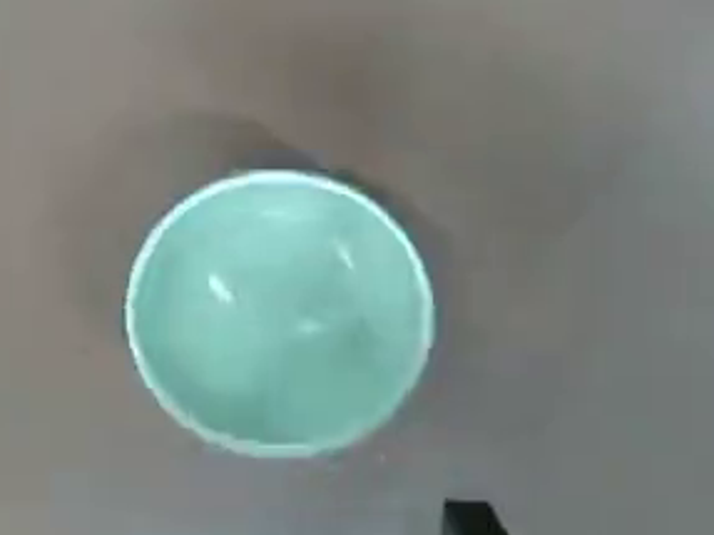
> What's the camera's distance to the spot at pixel (451, 38)?
About 40.2 centimeters.
> Can you estimate how far the spot at pixel (297, 78) is from the small green bowl near (279, 314)?
~10.2 centimeters
> For my depth test, please say which of the spot at pixel (148, 488) and the spot at pixel (297, 78) is the farther object.
That's the spot at pixel (148, 488).
> Work out how far the spot at pixel (337, 148) is from the spot at pixel (289, 28).
About 5.5 centimeters apart.
